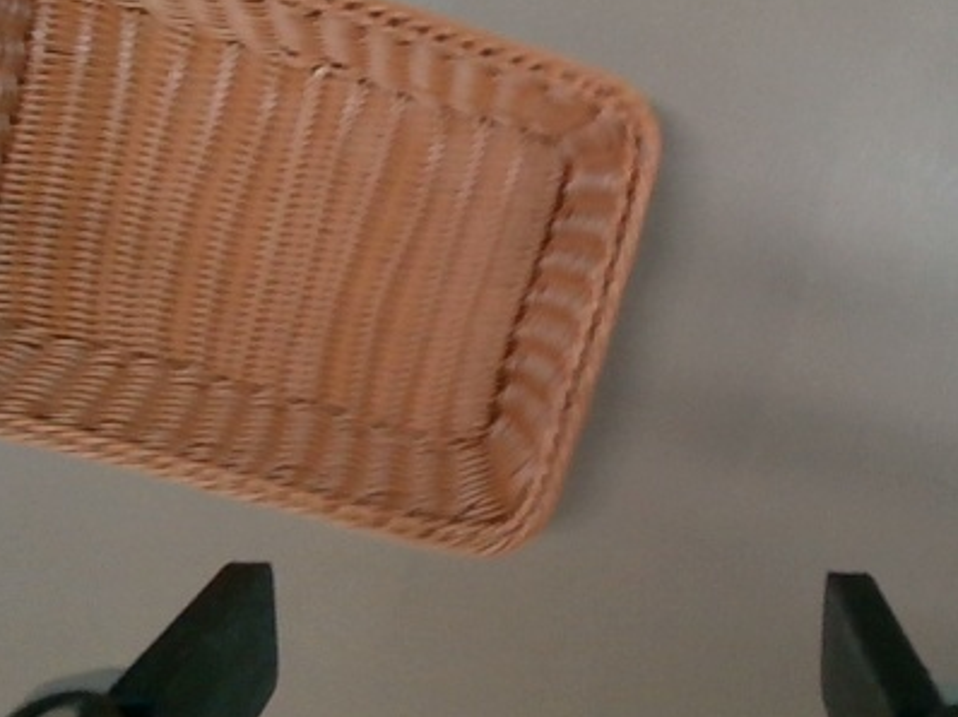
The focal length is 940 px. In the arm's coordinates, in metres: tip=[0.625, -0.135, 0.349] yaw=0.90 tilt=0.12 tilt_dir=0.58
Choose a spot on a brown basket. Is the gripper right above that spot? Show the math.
Brown basket: at (225, 222)
Where the gripper would land: (515, 307)
Offset right in the picture ≈ -0.148 m
Offset up in the picture ≈ 0.051 m
Picture right, in the arm's axes = (cos(yaw), sin(yaw)) = (cos(0.90), sin(0.90)) = (0.622, 0.783)
Picture up, in the arm's axes = (-sin(yaw), cos(yaw)) = (-0.783, 0.622)
Move = offset right · picture right + offset up · picture up = -0.148 · (0.622, 0.783) + 0.051 · (-0.783, 0.622) = (-0.132, -0.084) m
New position = tip + move = (0.625, -0.135) + (-0.132, -0.084) = (0.493, -0.219) m
Distance to move = √((-0.132)² + (-0.084)²) = 0.156 m
Lined up (within 0.02 m)? 0.156 ≥ 0.02, so no
